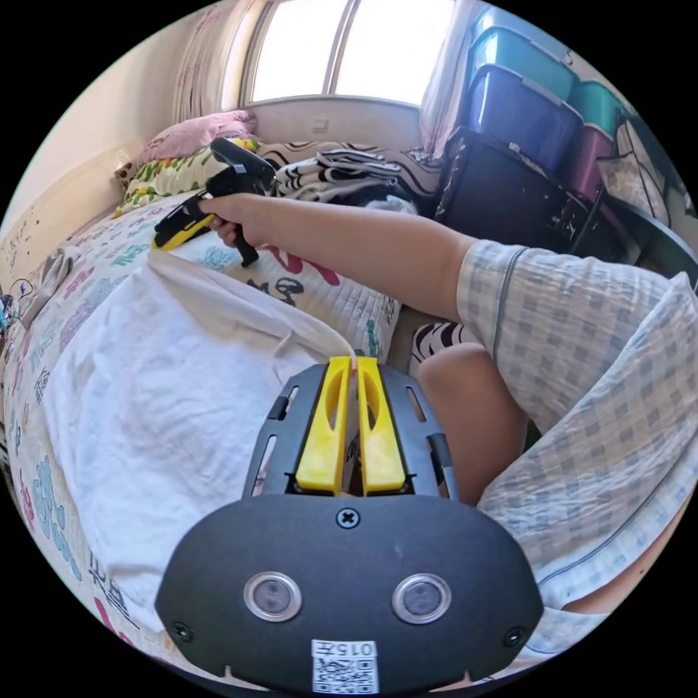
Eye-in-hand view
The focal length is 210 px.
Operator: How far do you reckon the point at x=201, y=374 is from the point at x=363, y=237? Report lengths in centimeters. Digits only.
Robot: 21.9
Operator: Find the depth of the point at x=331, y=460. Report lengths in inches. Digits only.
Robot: 2.6
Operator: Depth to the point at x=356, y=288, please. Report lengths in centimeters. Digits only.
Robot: 35.3
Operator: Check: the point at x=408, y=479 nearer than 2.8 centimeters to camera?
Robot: nope
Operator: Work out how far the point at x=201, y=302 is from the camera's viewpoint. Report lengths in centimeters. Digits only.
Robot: 23.3
